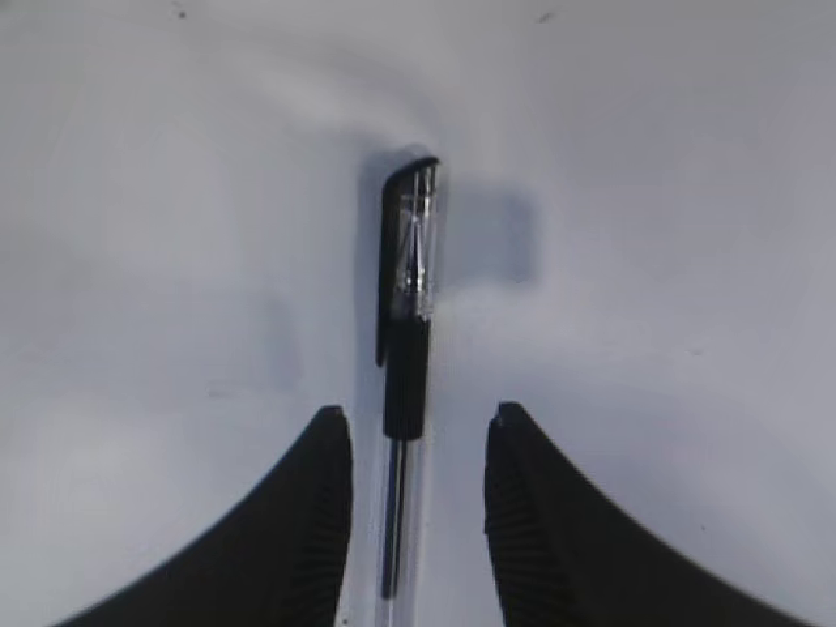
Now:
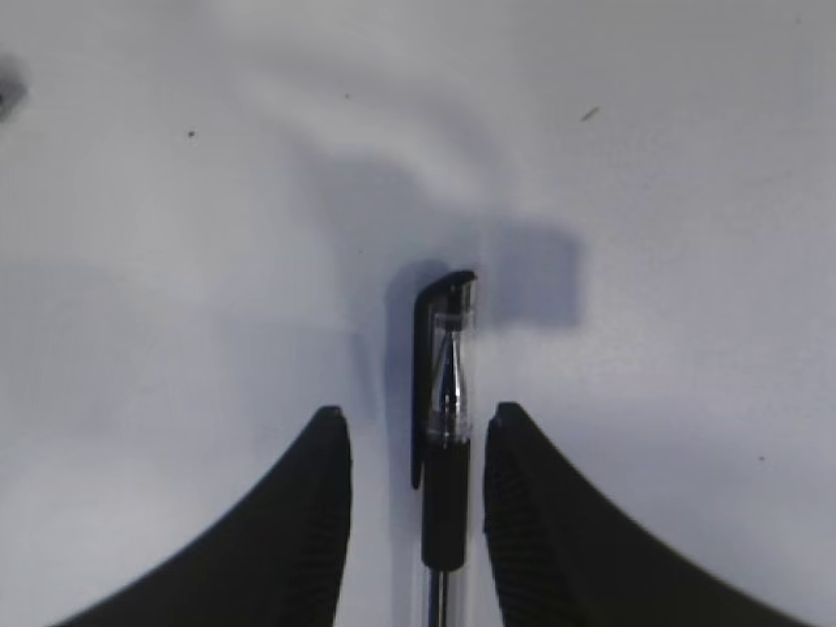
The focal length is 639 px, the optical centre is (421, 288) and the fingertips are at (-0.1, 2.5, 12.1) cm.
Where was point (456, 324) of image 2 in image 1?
[421, 205]
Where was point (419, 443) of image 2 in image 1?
[384, 323]
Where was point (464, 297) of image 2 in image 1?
[428, 181]
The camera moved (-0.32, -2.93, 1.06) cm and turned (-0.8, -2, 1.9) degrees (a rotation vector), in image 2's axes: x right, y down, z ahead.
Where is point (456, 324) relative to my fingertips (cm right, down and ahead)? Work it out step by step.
Same point in image 1: (421, 205)
Lens distortion: small
Corrected for the turn = (421, 205) rotated by (0.8, 2, -1.9) degrees = (440, 196)
Parallax in y = 196 − 324 = -128 px
Pixels from centre = 196 − 288 = -92 px
Depth = (focal length × move down − pixels from centre × move ahead) ÷ parallax = (639 × (-2.93) − (-92) × 1.06) ÷ (-128) = (-1872.27 − (-97.52)) ÷ (-128) = -1774.75 ÷ (-128) = 13.9 cm
Right of the camera = (x − centre x) × depth ÷ focal length = (456 − 421) × 13.9 ÷ 639 = 0.8 cm
Down from the camera = (y − centre y) × depth ÷ focal length = (324 − 288) × 13.9 ÷ 639 = 0.8 cm
From the fingertips = (right, down, depth) − fingertips = (0.8, 0.8, 13.9) − (-0.1, 2.5, 12.1) = (0.9, -1.7, 1.8) cm
Between the fingers? no
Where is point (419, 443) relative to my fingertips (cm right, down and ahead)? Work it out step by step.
Same point in image 1: (384, 323)
Lens distortion: small
Corrected for the turn = (384, 323) rotated by (0.8, 2, -1.9) degrees = (407, 315)
Parallax in y = 315 − 443 = -128 px
Pixels from centre = 315 − 288 = 27 px
Depth = (focal length × move down − pixels from centre × move ahead) ÷ parallax = (639 × (-2.93) − 27 × 1.06) ÷ (-128) = (-1872.27 − 28.62) ÷ (-128) = -1900.89 ÷ (-128) = 14.9 cm
Right of the camera = (x − centre x) × depth ÷ focal length = (419 − 421) × 14.9 ÷ 639 = 0.0 cm
Down from the camera = (y − centre y) × depth ÷ focal length = (443 − 288) × 14.9 ÷ 639 = 3.6 cm
From the fingertips = (right, down, depth) − fingertips = (0.0, 3.6, 14.9) − (-0.1, 2.5, 12.1) = (0.1, 1.1, 2.8) cm
Between the fingers? no
